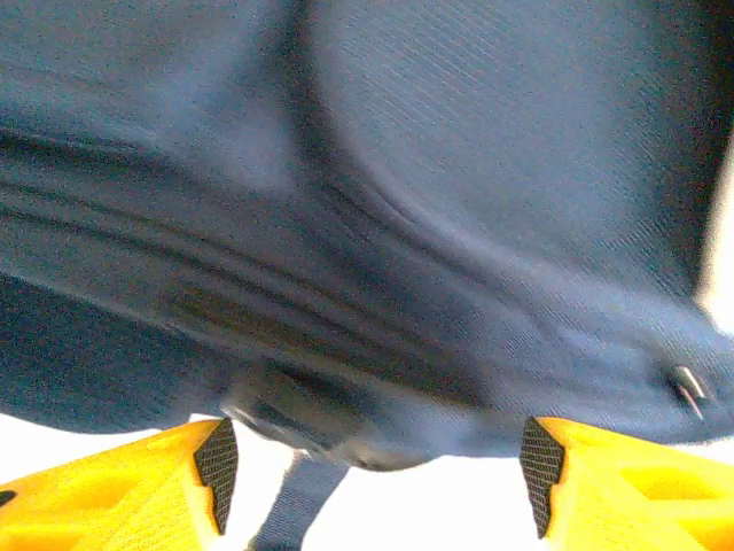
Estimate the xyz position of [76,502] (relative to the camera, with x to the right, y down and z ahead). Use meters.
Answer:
(-0.044, 0.033, 0.066)

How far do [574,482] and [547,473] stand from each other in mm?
11

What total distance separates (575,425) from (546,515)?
1.7 cm

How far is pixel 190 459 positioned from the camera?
0.074 meters

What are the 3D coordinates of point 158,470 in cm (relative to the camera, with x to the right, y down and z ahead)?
(-3.3, 3.0, 6.9)

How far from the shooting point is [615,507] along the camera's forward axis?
0.194ft

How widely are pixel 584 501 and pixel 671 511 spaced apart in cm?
1.2

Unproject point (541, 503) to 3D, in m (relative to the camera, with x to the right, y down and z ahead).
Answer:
(0.033, 0.043, 0.085)

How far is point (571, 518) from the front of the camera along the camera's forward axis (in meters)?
0.072

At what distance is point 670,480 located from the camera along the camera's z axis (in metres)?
0.069

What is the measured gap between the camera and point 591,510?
6.5cm

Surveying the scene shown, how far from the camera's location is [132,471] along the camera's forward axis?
7.1 cm

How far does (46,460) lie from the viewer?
168mm

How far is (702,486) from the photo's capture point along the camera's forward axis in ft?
0.209

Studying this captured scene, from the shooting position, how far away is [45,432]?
0.553ft

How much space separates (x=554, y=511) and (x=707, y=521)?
2.6 cm
